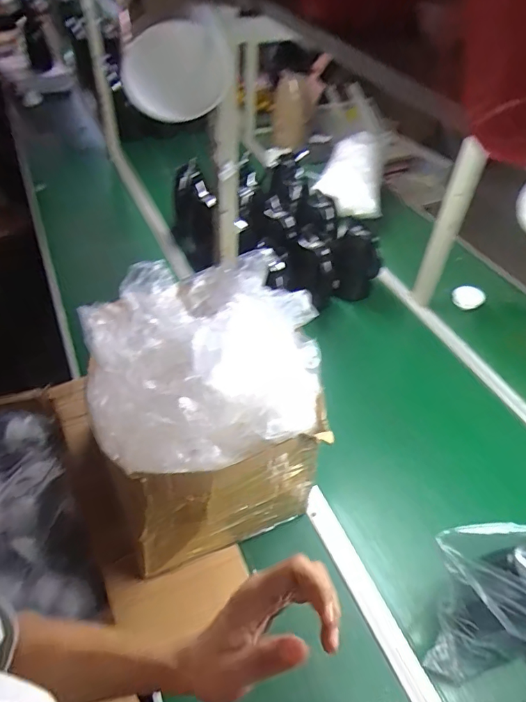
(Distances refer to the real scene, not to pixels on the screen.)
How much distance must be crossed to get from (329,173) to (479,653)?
1271mm

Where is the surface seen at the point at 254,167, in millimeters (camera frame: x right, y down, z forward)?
(-24, -540, 1380)

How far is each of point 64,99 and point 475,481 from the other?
2.42 m

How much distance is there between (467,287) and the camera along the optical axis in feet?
4.03

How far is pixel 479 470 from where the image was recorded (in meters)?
0.86

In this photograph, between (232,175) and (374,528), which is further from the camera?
(374,528)

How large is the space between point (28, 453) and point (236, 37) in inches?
31.87

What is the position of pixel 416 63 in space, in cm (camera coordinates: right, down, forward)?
(21.8, -40.9, 66.7)

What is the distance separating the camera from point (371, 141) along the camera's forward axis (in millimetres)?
1486

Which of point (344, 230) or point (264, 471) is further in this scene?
point (344, 230)

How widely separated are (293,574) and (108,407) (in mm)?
367

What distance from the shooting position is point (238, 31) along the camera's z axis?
0.67 metres

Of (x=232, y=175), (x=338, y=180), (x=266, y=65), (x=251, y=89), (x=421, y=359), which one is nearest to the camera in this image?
(x=232, y=175)

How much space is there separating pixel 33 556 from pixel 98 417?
363mm

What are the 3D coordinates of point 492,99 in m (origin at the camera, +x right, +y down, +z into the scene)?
(0.161, -0.177, 0.330)

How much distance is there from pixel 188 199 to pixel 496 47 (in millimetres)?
1025

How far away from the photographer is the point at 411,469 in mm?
907

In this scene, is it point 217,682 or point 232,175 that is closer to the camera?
point 217,682

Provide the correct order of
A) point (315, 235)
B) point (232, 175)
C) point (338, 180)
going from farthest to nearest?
point (338, 180) > point (315, 235) > point (232, 175)

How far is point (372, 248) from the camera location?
1.21m

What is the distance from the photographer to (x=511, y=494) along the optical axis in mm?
829

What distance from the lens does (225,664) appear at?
0.33 m

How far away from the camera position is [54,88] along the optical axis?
220.6cm
